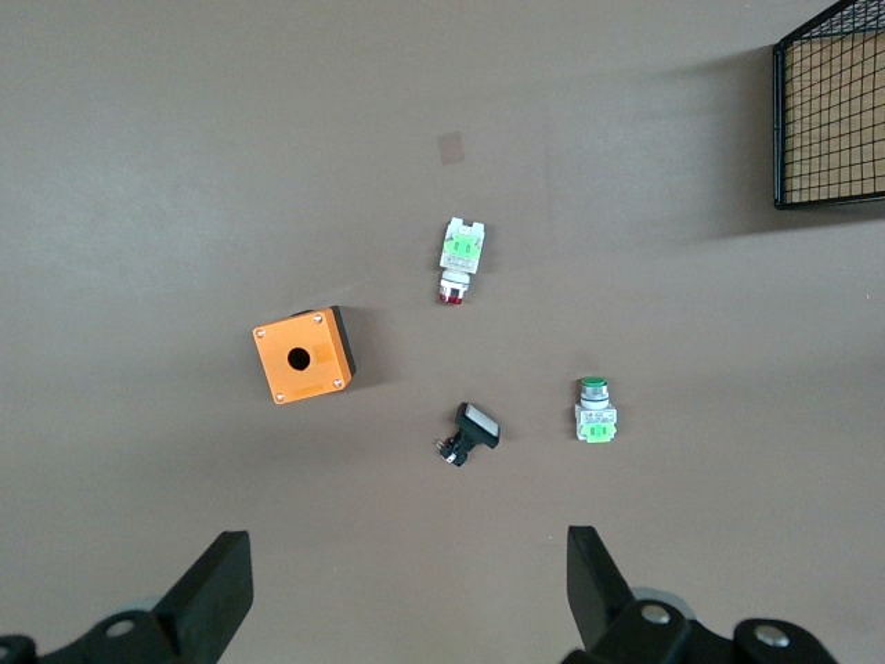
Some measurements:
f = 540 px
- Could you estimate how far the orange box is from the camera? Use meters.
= 0.516
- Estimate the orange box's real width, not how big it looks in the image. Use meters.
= 0.080
